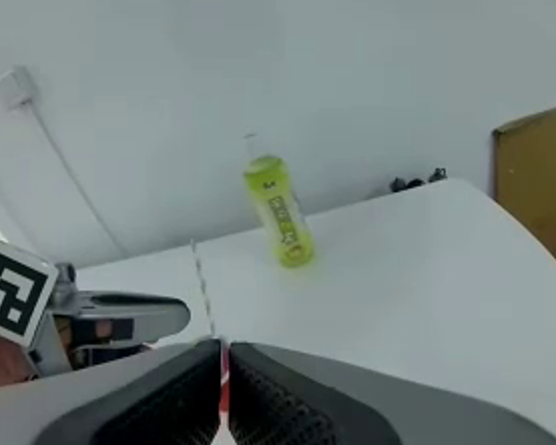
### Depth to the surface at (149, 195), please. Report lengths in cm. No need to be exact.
roughly 69 centimeters

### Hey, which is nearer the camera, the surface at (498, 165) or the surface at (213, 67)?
the surface at (213, 67)

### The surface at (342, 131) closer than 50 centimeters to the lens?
no

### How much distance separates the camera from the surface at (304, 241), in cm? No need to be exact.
roughly 47 centimeters

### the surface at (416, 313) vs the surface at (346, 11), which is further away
the surface at (346, 11)

